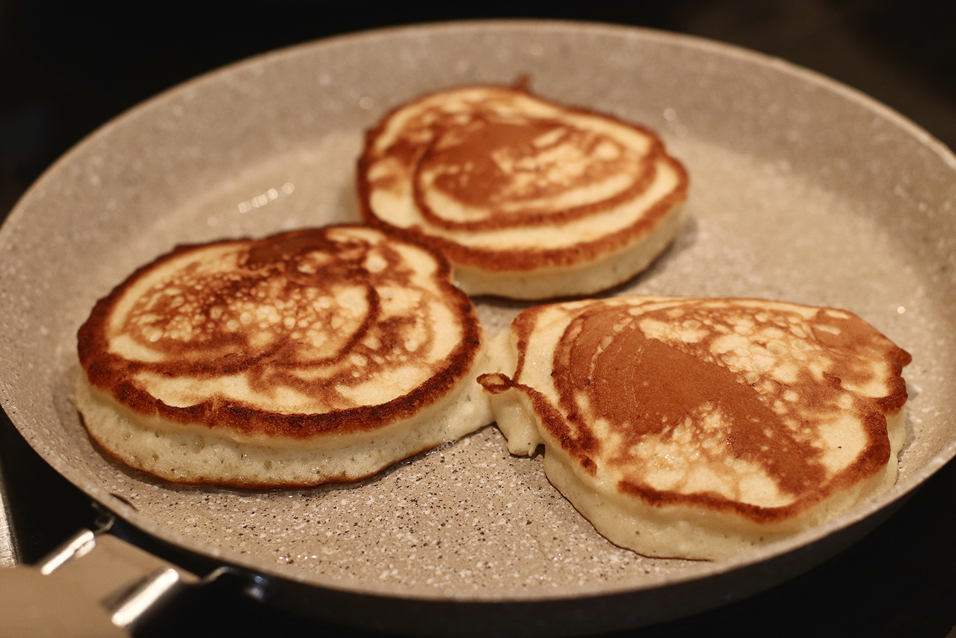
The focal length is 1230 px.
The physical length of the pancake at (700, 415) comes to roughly 10.0 centimeters.
